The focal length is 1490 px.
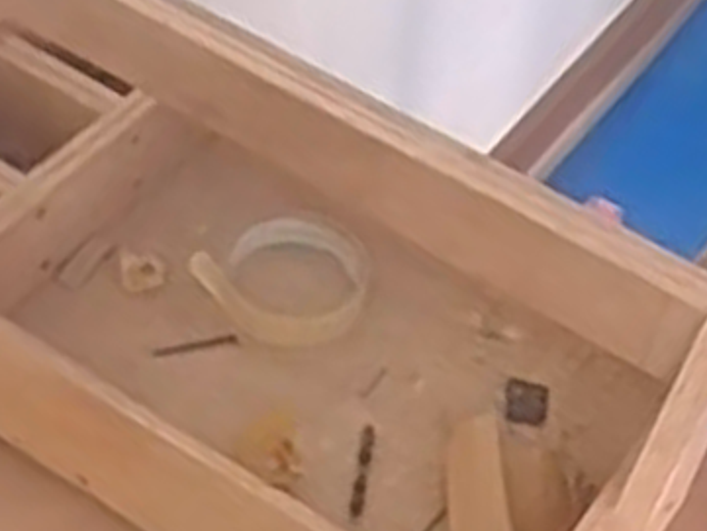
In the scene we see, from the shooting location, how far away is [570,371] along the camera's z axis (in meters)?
0.854

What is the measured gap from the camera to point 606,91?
202.8cm

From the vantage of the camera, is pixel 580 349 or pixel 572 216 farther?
pixel 580 349

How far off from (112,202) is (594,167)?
1.219 metres

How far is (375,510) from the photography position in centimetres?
77.4

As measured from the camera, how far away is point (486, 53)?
1.692 metres

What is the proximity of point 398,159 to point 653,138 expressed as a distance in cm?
141.7

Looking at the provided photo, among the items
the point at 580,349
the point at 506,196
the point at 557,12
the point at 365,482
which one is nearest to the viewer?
the point at 506,196

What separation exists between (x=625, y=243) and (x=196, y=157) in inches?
13.12

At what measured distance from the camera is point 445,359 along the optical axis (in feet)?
2.778

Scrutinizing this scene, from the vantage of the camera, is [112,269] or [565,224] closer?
[565,224]

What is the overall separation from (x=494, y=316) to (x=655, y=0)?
1278 millimetres

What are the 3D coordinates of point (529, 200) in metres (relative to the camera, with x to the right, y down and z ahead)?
(0.079, -0.029, 0.668)

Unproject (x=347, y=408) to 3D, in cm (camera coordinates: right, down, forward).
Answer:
(-0.3, 7.8, 80.9)

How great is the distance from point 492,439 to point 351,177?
168 mm

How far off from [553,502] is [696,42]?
150.7 centimetres

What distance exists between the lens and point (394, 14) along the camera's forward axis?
4.736ft

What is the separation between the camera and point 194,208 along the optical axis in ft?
2.980

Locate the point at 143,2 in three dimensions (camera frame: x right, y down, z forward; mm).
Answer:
(-101, -127, 724)

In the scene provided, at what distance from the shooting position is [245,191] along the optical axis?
0.919 m

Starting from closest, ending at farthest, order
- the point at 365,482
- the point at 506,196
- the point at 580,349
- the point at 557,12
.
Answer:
the point at 506,196 → the point at 365,482 → the point at 580,349 → the point at 557,12

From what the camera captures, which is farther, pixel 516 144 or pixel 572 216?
pixel 516 144

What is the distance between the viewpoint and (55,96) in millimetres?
885
